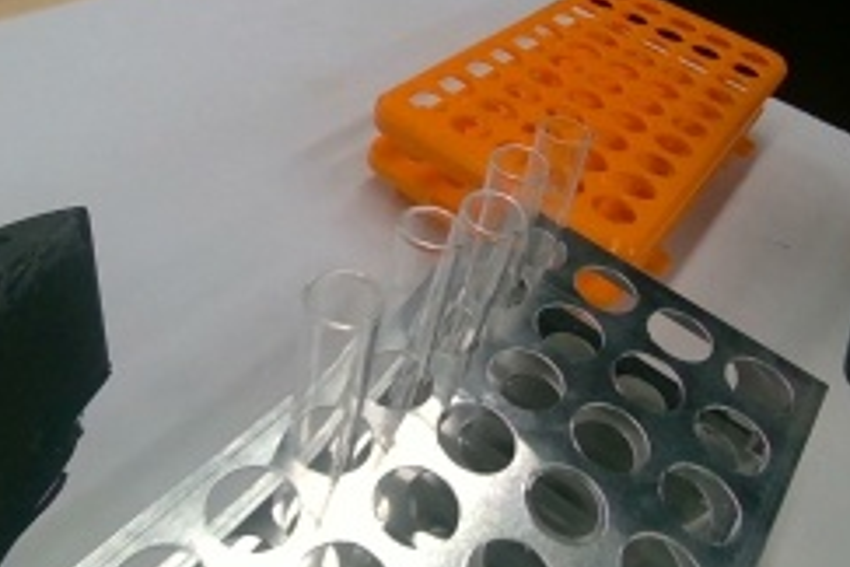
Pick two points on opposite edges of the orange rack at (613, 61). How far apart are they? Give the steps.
Real size ≈ 12.8 cm
Edge pixels: (445, 60), (708, 174)
Size in the image = √((708 - 445)² + (174 - 60)²) = 287 px
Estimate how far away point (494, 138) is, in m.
0.314
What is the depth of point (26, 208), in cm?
29.8
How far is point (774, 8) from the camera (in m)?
0.996
